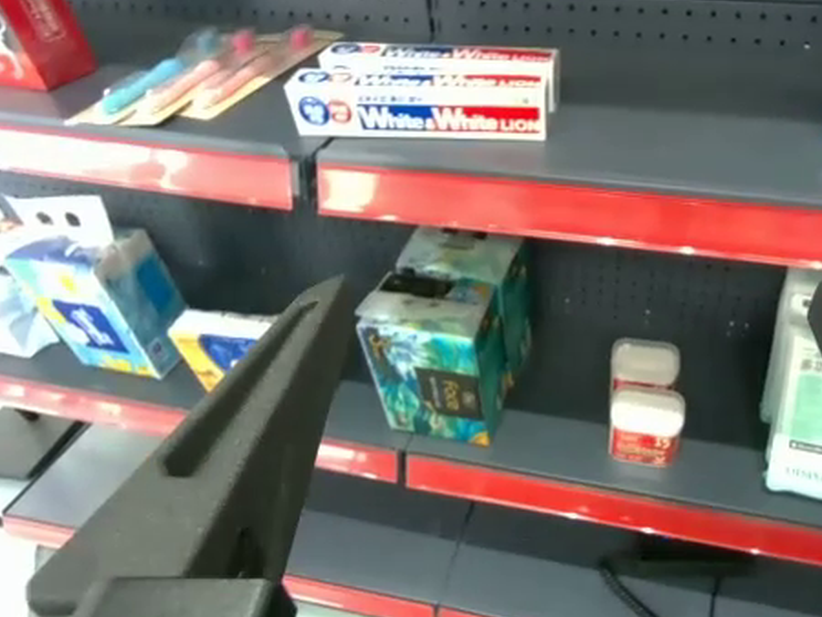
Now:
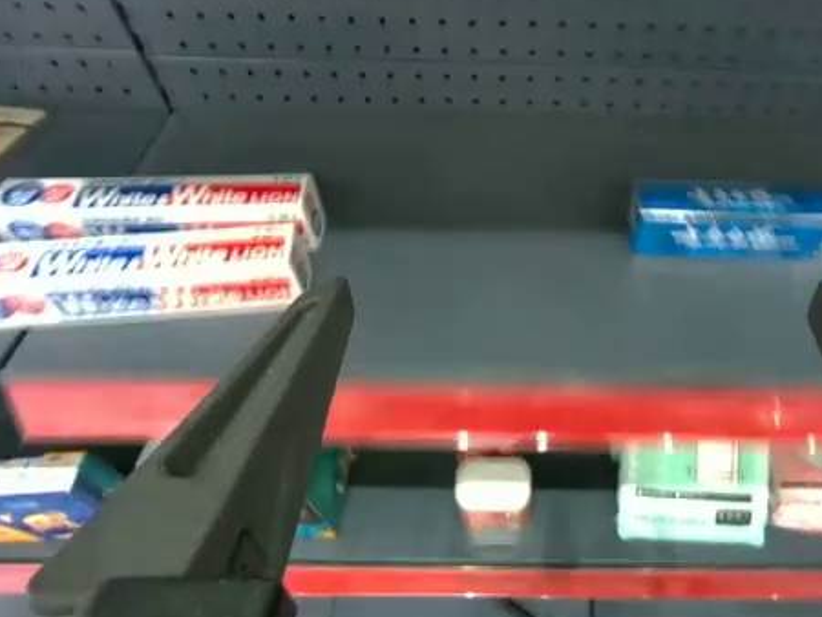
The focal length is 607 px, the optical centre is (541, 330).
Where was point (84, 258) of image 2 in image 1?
[390, 78]
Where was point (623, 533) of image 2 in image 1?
[772, 485]
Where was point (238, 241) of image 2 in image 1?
[504, 76]
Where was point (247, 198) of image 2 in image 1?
[509, 57]
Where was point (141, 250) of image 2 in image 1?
[431, 77]
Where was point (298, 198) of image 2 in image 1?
[549, 60]
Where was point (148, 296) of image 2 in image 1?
[427, 117]
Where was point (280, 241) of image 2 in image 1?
[537, 79]
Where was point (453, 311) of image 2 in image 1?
[672, 151]
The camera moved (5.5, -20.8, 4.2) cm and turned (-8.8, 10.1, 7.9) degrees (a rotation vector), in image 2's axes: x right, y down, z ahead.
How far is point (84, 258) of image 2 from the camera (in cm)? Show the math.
Match in image 1: (390, 78)
Lens distortion: small
With the camera's turn undone = (390, 78) rotated by (8.8, -10.1, -7.9) degrees = (205, -27)
Parallax in y = -27 − 258 = -285 px
Pixels from centre = -27 − 330 = -357 px
Depth = (focal length × move down − pixels from centre × move ahead) / parallax = (607 × (-20.8) − (-357) × 4.2) / (-285) = (-12625.6 − (-1499.4)) / (-285) = -11126.2 / (-285) = 39.0 cm
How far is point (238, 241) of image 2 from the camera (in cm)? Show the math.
Match in image 1: (504, 76)
Lens distortion: small
With the camera's turn undone = (504, 76) rotated by (8.8, -10.1, -7.9) degrees = (340, -37)
Parallax in y = -37 − 241 = -278 px
Pixels from centre = -37 − 330 = -367 px
Depth = (focal length × move down − pixels from centre × move ahead) / parallax = (607 × (-20.8) − (-367) × 4.2) / (-278) = (-12625.6 − (-1541.4)) / (-278) = -11084.2 / (-278) = 39.9 cm
